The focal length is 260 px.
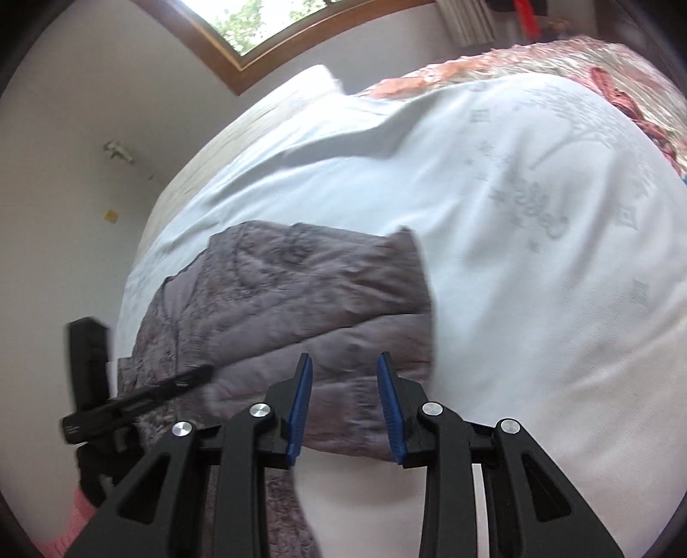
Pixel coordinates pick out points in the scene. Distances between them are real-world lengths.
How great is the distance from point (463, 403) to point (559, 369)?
0.07 m

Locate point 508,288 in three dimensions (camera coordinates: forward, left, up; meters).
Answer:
(0.164, -0.122, 0.003)

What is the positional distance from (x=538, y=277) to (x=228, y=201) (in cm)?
50.0

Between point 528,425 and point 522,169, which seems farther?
point 522,169

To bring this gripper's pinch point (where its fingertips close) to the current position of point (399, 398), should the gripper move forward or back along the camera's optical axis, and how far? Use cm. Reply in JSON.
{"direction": "back", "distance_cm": 4.1}

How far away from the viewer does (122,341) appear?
0.58 meters

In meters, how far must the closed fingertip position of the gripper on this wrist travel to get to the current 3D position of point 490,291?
0.12

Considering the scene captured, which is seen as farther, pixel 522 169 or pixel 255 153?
pixel 255 153

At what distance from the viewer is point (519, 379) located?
13.8 cm

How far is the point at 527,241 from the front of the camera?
0.17 m

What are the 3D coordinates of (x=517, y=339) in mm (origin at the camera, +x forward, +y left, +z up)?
(149, -120, -33)

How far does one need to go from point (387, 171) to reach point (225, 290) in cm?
25.0

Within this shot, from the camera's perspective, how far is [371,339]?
16.7 cm

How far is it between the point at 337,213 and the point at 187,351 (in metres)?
0.27

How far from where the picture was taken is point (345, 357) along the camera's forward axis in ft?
0.56

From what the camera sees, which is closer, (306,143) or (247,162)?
(306,143)

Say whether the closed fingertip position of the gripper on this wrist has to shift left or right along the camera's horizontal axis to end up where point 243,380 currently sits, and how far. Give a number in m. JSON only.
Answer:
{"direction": "left", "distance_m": 0.091}

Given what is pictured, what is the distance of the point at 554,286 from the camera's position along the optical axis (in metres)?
0.14

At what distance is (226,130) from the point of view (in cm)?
78.6

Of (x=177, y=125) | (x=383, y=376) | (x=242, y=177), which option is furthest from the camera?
(x=177, y=125)

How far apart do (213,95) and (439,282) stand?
1.69 m

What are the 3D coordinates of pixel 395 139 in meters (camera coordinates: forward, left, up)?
(0.294, -0.070, 0.198)

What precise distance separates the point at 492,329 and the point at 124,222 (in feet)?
5.95

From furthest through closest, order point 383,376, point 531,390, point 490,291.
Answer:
point 490,291 → point 531,390 → point 383,376

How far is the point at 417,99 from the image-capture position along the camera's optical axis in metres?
0.28

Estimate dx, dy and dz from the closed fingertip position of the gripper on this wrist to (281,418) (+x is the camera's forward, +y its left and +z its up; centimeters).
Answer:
(-4.9, 2.1, -0.6)

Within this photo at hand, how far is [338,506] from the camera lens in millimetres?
159
